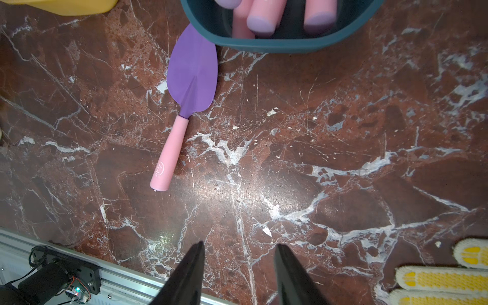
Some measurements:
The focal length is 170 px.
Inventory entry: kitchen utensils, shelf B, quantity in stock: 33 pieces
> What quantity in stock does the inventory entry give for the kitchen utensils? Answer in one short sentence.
The entry lists 33 pieces in stock.
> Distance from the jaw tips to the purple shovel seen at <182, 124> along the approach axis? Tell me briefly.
16.2 cm forward.
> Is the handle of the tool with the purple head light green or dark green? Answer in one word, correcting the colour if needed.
Pink
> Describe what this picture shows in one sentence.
A purple-headed tool with a pink handle lies on a reddish-brown stone-like surface, with a dark bluish container holding pink objects at the top, part of a yellow object at the top left and yellow items at the bottom right.
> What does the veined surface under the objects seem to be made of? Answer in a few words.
Polished marble or similar stone
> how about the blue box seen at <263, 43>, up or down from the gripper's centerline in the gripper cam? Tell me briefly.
That's a move up.
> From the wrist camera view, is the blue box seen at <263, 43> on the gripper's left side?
Nope.
